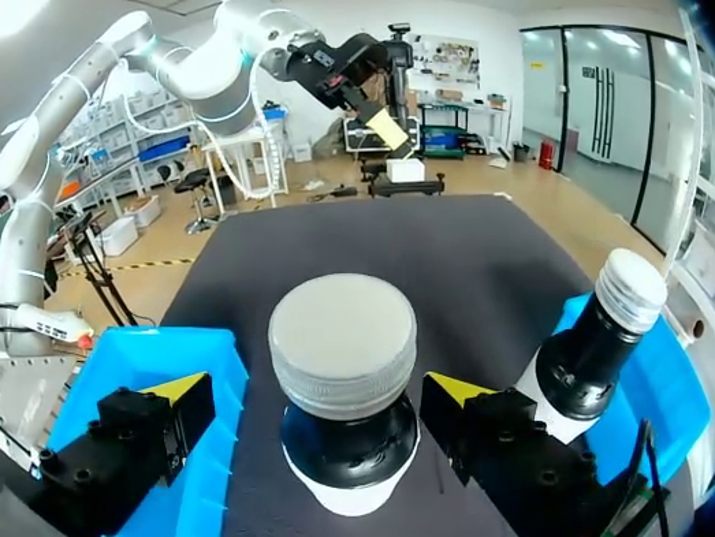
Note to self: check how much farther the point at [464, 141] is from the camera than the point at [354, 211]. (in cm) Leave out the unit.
311
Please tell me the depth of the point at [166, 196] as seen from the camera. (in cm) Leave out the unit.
311
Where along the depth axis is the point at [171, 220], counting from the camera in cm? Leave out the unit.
244
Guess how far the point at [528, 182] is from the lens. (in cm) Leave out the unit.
290
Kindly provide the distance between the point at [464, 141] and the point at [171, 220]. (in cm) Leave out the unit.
386
